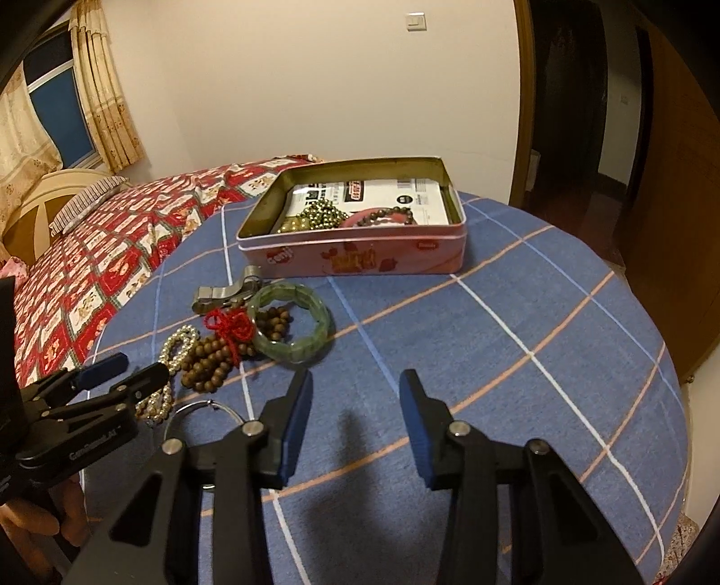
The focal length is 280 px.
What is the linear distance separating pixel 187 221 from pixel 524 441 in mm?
492

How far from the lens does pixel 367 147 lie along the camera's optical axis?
49.60 inches

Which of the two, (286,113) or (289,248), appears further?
(286,113)

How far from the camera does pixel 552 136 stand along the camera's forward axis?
5.235 feet

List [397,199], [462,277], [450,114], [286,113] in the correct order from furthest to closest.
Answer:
[286,113] > [450,114] > [397,199] > [462,277]

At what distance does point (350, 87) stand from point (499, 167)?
809 mm

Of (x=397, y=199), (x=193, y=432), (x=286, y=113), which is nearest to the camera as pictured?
(x=193, y=432)

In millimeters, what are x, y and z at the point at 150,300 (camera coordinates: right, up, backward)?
(-227, 8, -251)

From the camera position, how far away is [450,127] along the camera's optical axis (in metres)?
1.002

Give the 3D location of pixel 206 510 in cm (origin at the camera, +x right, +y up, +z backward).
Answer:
(-8.6, -12.0, -11.3)

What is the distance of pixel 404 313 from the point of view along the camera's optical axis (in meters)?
0.201

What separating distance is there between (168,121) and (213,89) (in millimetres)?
631

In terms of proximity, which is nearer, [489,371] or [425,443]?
[425,443]

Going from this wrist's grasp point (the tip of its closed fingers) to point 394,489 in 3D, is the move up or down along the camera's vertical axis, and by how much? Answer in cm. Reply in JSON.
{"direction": "down", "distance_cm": 5.8}

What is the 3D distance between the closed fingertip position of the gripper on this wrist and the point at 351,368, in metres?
0.047

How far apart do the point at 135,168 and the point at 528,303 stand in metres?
2.509

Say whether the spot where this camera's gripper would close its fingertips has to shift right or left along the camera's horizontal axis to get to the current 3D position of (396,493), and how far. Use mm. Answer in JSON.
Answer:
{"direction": "right", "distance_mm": 22}

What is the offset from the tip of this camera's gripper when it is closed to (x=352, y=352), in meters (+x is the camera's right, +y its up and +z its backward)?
(0.000, 0.006, -0.056)

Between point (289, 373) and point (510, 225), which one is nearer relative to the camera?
point (289, 373)

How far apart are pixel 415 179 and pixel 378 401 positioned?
26.8 centimetres

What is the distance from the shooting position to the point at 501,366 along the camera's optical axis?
0.519 feet

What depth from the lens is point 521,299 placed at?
18.9 centimetres

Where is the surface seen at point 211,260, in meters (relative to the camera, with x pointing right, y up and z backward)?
(-0.160, 0.053, -0.283)

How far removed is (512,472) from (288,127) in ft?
5.654

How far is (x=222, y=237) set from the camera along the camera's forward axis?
309mm

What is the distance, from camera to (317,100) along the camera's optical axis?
1.139 metres

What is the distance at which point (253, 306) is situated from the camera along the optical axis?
18.5 cm
